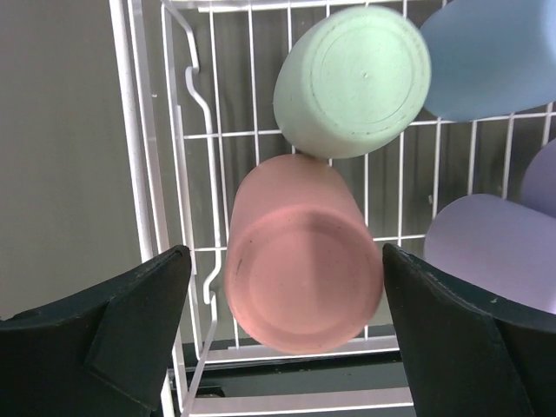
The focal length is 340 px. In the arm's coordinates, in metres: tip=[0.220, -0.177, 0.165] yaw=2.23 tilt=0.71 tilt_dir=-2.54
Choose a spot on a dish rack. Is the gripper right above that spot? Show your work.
Dish rack: at (217, 134)
Where the gripper would land: (284, 252)
Gap right in the image: about -0.049 m
Gap up in the image: about 0.059 m
Image right, in the arm's axes = (cos(yaw), sin(yaw)) = (cos(2.23), sin(2.23)) = (-0.612, 0.790)
Image up, in the arm's axes = (-sin(yaw), cos(yaw)) = (-0.790, -0.612)
Move = gap right * image right + gap up * image up = -0.049 * (-0.612, 0.790) + 0.059 * (-0.790, -0.612) = (-0.017, -0.075) m
Goal = tip + move = (0.220, -0.177) + (-0.017, -0.075) = (0.203, -0.252) m
Length of the move = sqrt((-0.017)^2 + (-0.075)^2) = 0.077 m
Lined up (within 0.02 m)? 0.077 >= 0.02, so no
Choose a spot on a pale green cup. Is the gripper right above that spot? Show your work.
Pale green cup: at (354, 78)
Where the gripper would land: (284, 252)
Gap right in the image: about 0.029 m
Gap up in the image: about 0.073 m
Image right, in the arm's axes = (cos(yaw), sin(yaw)) = (cos(2.23), sin(2.23)) = (-0.612, 0.790)
Image up, in the arm's axes = (-sin(yaw), cos(yaw)) = (-0.790, -0.612)
Move = gap right * image right + gap up * image up = 0.029 * (-0.612, 0.790) + 0.073 * (-0.790, -0.612) = (-0.075, -0.022) m
Goal = tip + move = (0.220, -0.177) + (-0.075, -0.022) = (0.145, -0.199) m
Length of the move = sqrt((-0.075)^2 + (-0.022)^2) = 0.078 m
Lined up (within 0.02 m)? 0.078 >= 0.02, so no
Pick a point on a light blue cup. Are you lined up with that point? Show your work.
Light blue cup: at (491, 47)
Where the gripper would land: (284, 252)
Gap right in the image: about 0.097 m
Gap up in the image: about 0.091 m
Image right, in the arm's axes = (cos(yaw), sin(yaw)) = (cos(2.23), sin(2.23)) = (-0.612, 0.790)
Image up, in the arm's axes = (-sin(yaw), cos(yaw)) = (-0.790, -0.612)
Move = gap right * image right + gap up * image up = 0.097 * (-0.612, 0.790) + 0.091 * (-0.790, -0.612) = (-0.131, 0.021) m
Goal = tip + move = (0.220, -0.177) + (-0.131, 0.021) = (0.089, -0.156) m
Length of the move = sqrt((-0.131)^2 + 0.021^2) = 0.133 m
Lined up (within 0.02 m)? 0.133 >= 0.02, so no
